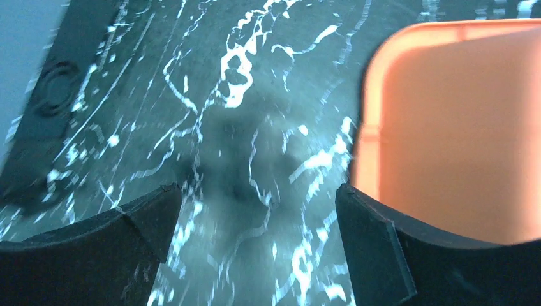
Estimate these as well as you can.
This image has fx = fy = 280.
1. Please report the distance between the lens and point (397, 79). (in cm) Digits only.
20.4
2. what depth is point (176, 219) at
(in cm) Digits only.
14.2
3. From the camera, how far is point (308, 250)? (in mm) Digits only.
217
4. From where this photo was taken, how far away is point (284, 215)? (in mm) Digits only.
212
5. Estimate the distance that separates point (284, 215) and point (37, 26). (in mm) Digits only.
187
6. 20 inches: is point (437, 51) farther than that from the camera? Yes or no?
No
